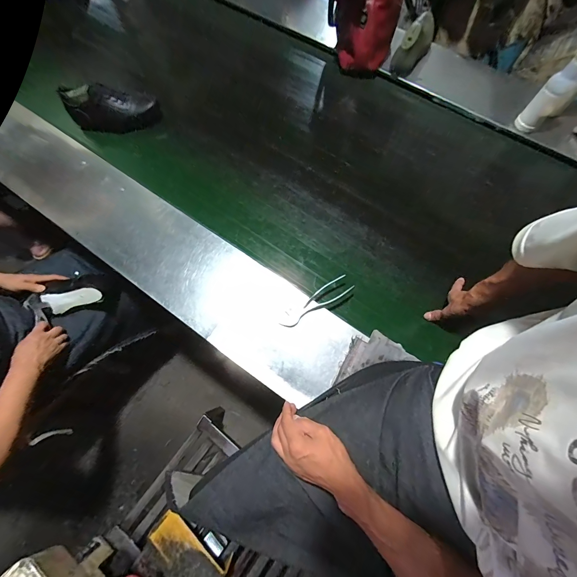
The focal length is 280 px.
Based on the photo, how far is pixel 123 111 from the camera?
0.845 meters

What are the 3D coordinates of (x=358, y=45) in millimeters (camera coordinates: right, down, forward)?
(213, -736, 853)

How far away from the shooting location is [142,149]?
944 millimetres

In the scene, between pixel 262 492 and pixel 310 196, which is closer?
pixel 262 492

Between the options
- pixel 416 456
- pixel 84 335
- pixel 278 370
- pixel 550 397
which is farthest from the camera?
pixel 84 335

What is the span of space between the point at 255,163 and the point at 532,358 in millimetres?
783

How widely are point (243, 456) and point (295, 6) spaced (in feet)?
4.959

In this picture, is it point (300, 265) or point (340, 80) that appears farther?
point (340, 80)

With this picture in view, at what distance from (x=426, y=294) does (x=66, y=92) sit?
1160 mm

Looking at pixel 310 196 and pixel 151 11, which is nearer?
pixel 310 196

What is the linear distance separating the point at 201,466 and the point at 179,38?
1.520 m

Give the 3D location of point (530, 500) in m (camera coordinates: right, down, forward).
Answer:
(0.204, 0.178, 0.237)

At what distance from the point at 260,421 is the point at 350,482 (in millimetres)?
969

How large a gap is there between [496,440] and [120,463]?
1421 millimetres

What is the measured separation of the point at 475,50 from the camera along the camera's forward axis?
1182mm

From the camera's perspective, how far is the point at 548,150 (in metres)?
0.821

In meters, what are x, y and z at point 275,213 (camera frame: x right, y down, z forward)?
(-0.036, -0.206, 0.772)

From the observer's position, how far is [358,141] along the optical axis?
852 mm

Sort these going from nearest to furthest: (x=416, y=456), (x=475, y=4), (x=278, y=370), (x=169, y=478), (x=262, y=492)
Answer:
(x=416, y=456) → (x=262, y=492) → (x=278, y=370) → (x=169, y=478) → (x=475, y=4)

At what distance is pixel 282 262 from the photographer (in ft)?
2.400

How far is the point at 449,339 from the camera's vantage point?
66.1cm

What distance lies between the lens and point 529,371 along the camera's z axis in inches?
10.26

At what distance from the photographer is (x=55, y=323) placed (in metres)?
0.812
